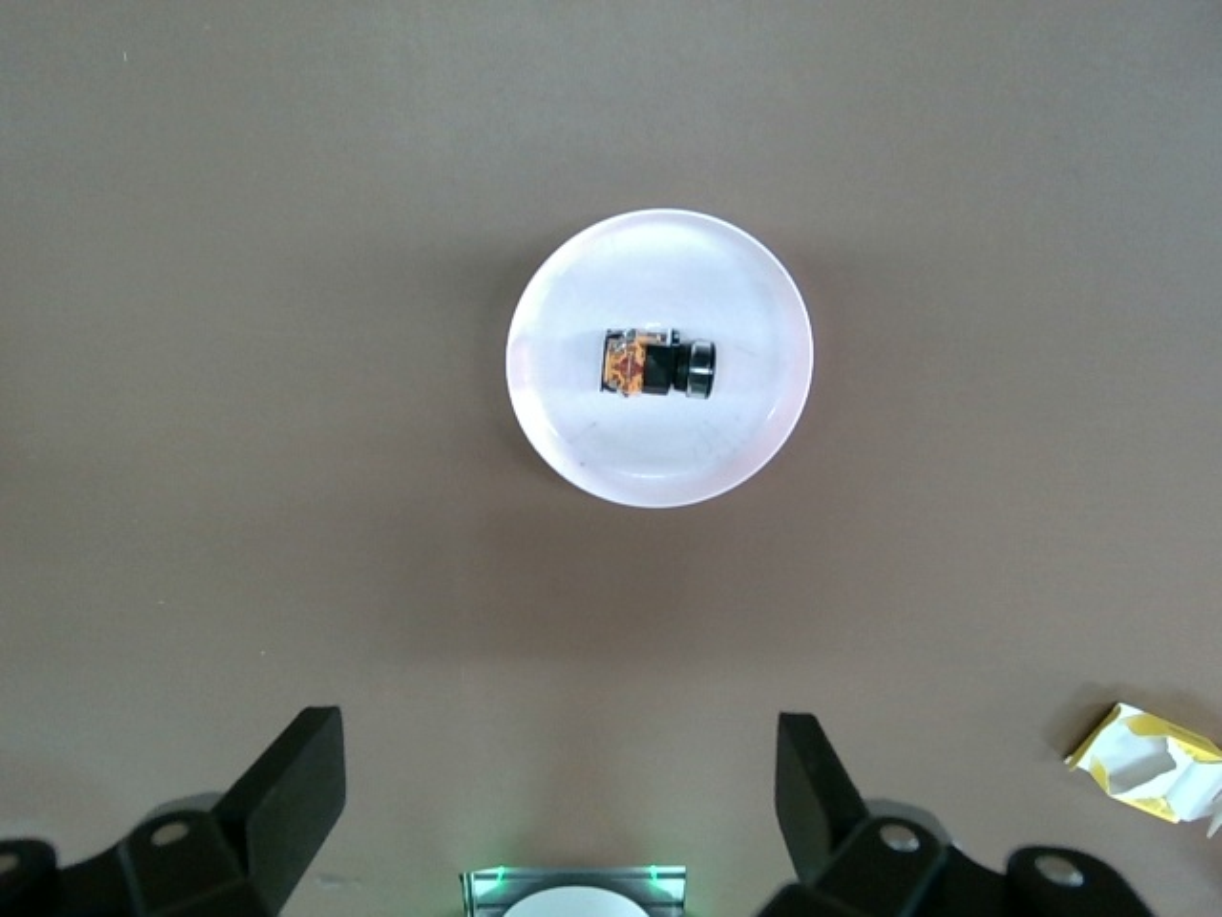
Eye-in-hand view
The estimated width of the plate located at (x=684, y=272) is 18.5cm.
The depth of the plate located at (x=684, y=272) is 43.5cm.
